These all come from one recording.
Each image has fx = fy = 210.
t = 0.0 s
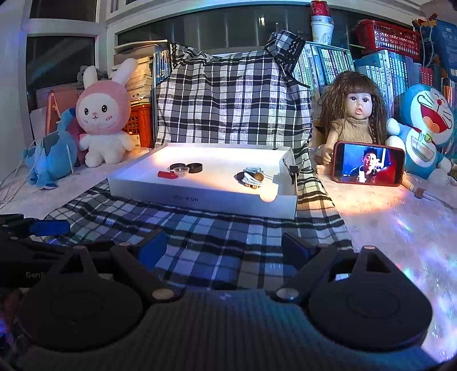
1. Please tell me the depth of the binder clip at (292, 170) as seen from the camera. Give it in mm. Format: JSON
{"result_mm": 333}
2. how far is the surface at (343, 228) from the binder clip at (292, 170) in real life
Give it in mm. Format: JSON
{"result_mm": 134}
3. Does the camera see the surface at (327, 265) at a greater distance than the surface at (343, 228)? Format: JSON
{"result": false}
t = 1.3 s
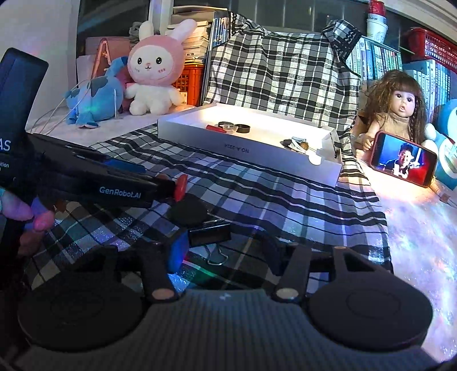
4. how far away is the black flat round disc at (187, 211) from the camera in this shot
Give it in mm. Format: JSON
{"result_mm": 192}
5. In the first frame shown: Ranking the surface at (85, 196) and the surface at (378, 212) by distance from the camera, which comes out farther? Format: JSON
{"result": "surface at (85, 196)"}
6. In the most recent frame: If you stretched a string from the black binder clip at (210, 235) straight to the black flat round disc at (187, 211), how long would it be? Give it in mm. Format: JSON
{"result_mm": 42}
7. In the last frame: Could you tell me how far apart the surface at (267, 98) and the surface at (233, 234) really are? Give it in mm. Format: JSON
{"result_mm": 409}
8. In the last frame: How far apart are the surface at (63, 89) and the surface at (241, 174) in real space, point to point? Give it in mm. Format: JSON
{"result_mm": 669}
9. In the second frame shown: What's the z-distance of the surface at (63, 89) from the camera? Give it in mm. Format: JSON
{"result_mm": 499}
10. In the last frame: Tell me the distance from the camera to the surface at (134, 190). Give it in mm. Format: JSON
{"result_mm": 136}
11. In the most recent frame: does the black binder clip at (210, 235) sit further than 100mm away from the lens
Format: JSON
{"result": true}
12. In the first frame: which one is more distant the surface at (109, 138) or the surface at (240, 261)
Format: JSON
{"result": "surface at (109, 138)"}
